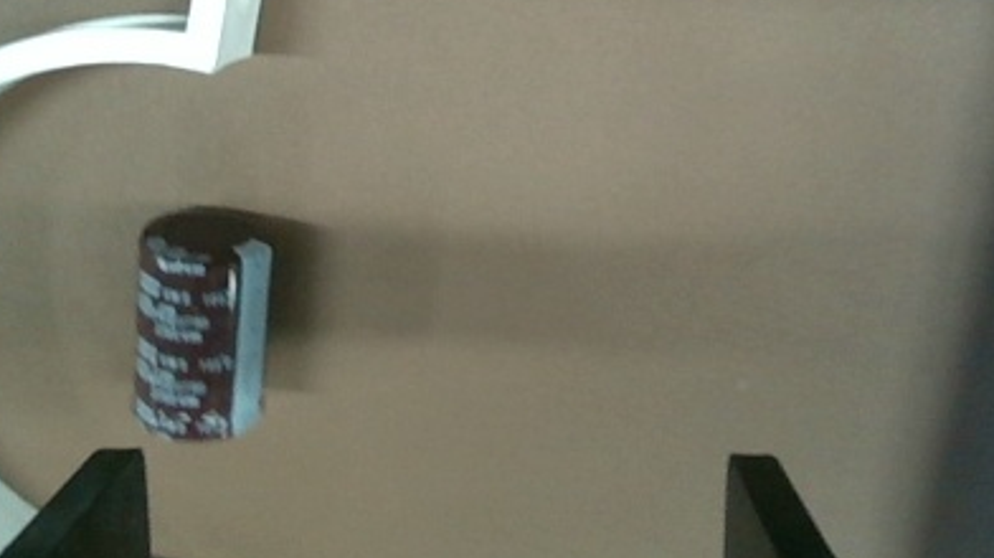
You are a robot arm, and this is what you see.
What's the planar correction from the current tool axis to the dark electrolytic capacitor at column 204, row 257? left 52 millimeters, then up 32 millimeters
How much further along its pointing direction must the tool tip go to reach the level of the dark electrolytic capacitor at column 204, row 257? 48 millimeters
